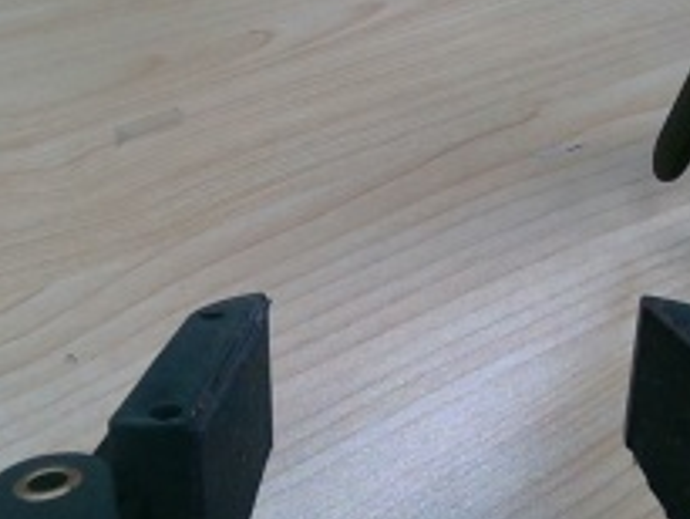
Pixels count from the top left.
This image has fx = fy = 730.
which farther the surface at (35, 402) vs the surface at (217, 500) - the surface at (35, 402)
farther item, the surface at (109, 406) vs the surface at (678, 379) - the surface at (109, 406)
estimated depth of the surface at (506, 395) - 15.4 centimetres
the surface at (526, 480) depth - 13.9 centimetres
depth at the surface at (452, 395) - 15.5 centimetres
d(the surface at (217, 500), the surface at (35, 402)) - 9.5 centimetres
